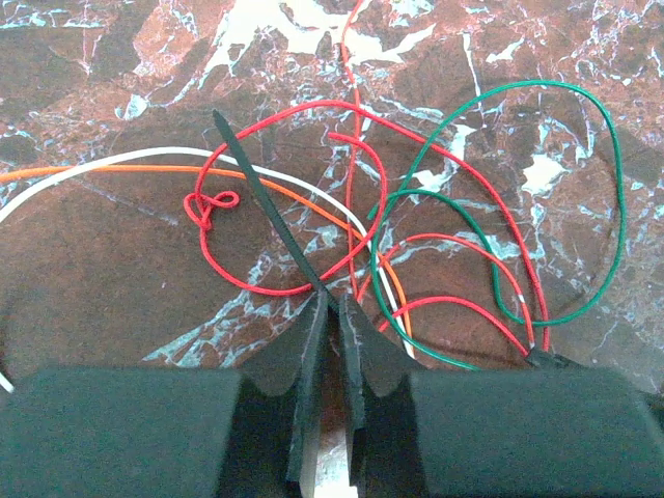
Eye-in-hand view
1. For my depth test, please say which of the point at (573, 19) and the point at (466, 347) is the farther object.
the point at (573, 19)
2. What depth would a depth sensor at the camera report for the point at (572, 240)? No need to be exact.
169 millimeters
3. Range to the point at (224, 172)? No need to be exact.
153 millimeters
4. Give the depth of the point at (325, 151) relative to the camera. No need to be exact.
160 millimeters
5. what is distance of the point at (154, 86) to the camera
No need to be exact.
153 millimeters
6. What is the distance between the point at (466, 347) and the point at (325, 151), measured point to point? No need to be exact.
94 millimeters
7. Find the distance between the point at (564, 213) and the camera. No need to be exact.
171 millimeters
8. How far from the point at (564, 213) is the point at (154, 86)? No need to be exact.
174 millimeters
